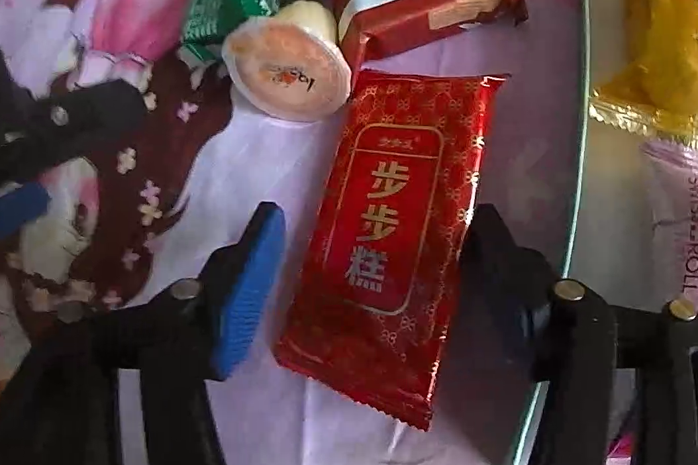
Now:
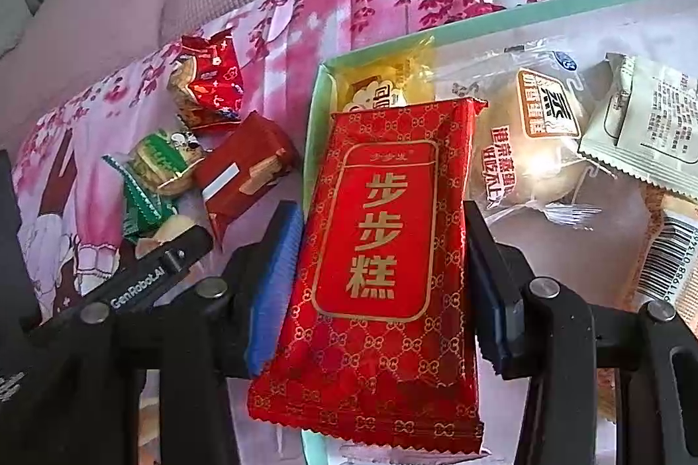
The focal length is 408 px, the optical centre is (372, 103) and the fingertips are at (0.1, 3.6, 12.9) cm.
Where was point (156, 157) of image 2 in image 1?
out of view
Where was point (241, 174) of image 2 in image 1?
out of view
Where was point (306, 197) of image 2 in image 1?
[594, 53]
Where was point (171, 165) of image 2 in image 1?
out of view
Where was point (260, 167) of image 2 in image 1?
out of view
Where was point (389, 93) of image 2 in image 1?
out of view
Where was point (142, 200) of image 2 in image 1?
out of view
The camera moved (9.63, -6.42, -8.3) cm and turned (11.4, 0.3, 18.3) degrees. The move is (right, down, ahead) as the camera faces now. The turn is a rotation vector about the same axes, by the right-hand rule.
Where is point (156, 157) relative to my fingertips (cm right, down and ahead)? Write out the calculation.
Same point in image 1: out of view, so can't triangulate
Depth ≈ 25.3 cm
Right of the camera ≈ -15.0 cm
Down from the camera ≈ 3.8 cm
From the fingertips = (right, down, depth) − fingertips = (-15.0, 3.8, 25.3) − (0.1, 3.6, 12.9) = (-15.1, 0.2, 12.4) cm
Is that point where the fingertips would close? no
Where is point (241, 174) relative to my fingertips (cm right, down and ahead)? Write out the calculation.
Same point in image 1: out of view, so can't triangulate
Depth ≈ 23.3 cm
Right of the camera ≈ -7.9 cm
Down from the camera ≈ 4.2 cm
From the fingertips = (right, down, depth) − fingertips = (-7.9, 4.2, 23.3) − (0.1, 3.6, 12.9) = (-8.0, 0.6, 10.4) cm
Is that point where the fingertips would close? no
